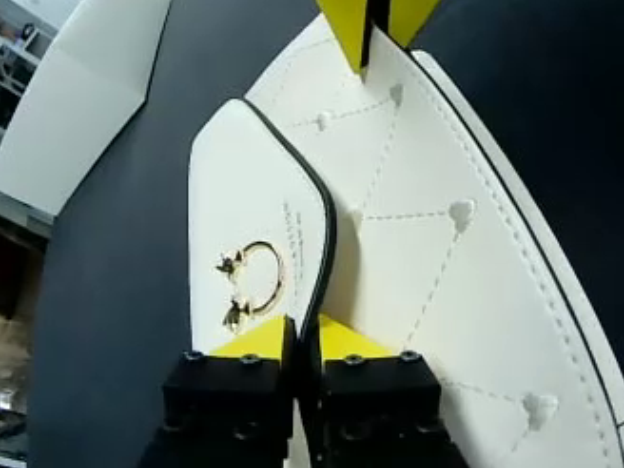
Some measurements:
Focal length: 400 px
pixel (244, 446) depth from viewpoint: 71 millimeters
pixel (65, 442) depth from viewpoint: 314 millimeters
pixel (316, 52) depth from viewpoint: 169 millimeters
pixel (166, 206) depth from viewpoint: 321 millimeters
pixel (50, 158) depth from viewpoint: 501 millimeters
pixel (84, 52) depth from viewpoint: 406 millimeters
